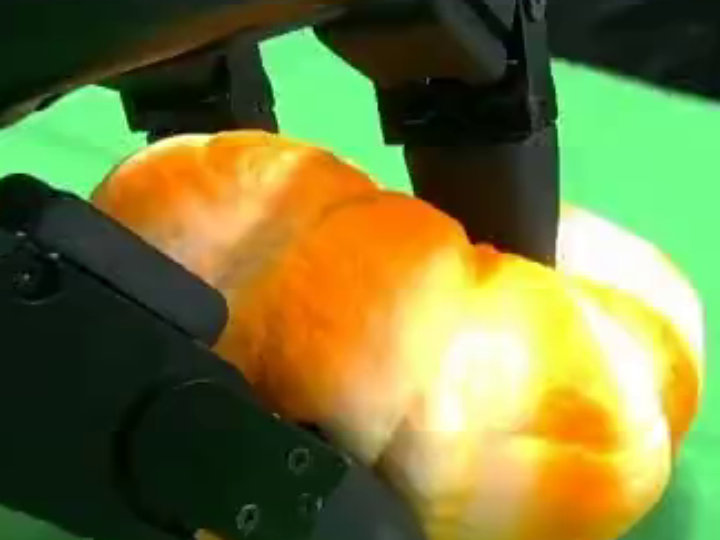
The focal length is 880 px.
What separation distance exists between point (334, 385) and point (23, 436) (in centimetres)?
4.1

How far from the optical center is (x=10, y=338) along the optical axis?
0.266 ft

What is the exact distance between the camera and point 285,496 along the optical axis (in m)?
0.10

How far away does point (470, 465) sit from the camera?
0.12 meters

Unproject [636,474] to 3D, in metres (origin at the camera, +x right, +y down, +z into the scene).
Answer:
(0.040, 0.030, 0.126)

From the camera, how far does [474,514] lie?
12.1cm

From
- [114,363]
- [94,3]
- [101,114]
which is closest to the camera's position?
[94,3]

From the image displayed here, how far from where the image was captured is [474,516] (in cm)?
12.1

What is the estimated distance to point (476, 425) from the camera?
0.12 m

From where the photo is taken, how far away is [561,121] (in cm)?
43.7

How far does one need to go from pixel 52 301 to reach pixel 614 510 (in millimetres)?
84

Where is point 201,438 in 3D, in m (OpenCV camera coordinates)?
(-0.016, 0.017, 0.091)

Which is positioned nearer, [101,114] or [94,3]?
[94,3]

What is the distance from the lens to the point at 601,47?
2.911ft

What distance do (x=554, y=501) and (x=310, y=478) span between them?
41mm

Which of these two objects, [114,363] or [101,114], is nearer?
[114,363]

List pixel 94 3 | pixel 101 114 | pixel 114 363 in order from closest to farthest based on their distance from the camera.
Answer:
pixel 94 3 < pixel 114 363 < pixel 101 114

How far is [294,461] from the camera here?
0.10 metres

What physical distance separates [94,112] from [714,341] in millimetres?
264

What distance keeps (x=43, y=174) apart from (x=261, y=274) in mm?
215

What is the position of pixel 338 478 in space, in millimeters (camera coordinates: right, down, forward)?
(-2, 24, 103)
